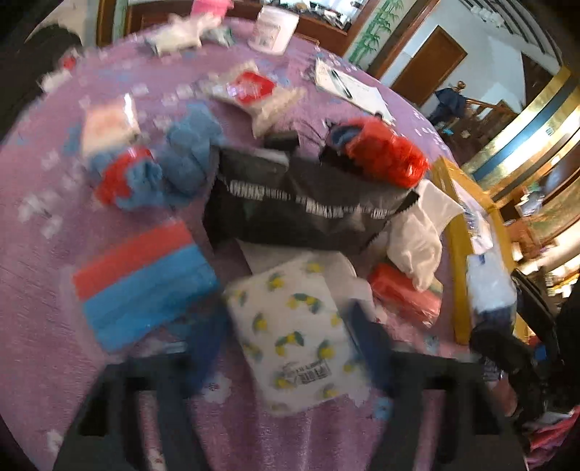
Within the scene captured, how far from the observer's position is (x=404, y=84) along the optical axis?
333.3 cm

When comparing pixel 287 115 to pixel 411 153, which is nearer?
pixel 411 153

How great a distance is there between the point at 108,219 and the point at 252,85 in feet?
0.605

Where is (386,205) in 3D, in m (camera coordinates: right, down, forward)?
(0.060, -0.024, 0.127)

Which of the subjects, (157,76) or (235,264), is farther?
(157,76)

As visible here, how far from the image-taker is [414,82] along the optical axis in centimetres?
321.6

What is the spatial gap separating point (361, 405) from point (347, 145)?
177 millimetres

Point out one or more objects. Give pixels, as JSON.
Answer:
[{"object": "wooden door", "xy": [428, 61]}]

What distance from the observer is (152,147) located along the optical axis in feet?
0.506

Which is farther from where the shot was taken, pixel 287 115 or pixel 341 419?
pixel 287 115

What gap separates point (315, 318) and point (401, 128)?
0.468 meters

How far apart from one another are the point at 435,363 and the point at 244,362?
0.101m

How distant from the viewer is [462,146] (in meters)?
2.299

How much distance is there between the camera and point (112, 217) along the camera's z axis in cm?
12.0

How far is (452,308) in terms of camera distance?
0.204 metres

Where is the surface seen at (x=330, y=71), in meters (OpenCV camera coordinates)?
(0.094, -0.396, 0.390)

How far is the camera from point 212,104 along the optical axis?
0.203 meters

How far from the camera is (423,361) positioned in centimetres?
6.1
